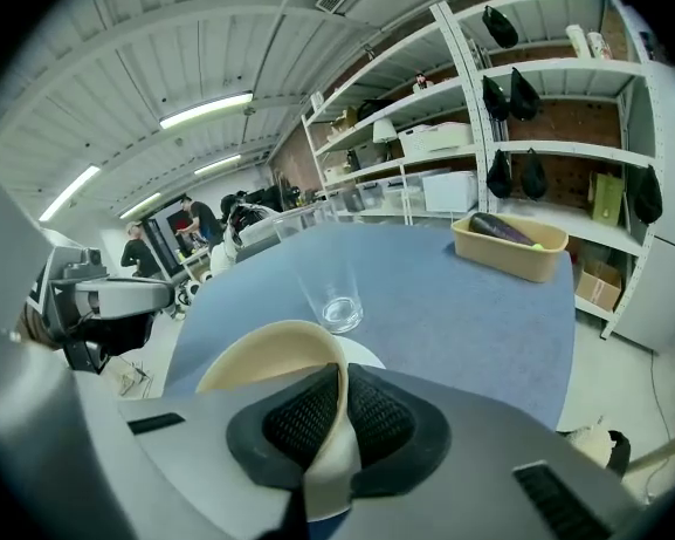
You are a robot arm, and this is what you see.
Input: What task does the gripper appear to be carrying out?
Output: The gripper appears to be grasping a beige bowl by its rim, either to pick it up or to put it down.
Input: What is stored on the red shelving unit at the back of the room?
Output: The shelving unit is white rather than red, and it holds boxes, bins and hanging black bags, among other things.
Input: Of the surface at (433,299) and the plate located at (364,353), which sits deeper in the scene? Answer in a sentence.
Output: For the surface at (433,299) versus the plate located at (364,353), the deeper object is the surface at (433,299).
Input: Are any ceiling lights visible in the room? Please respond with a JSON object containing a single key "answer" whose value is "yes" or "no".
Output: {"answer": "yes"}
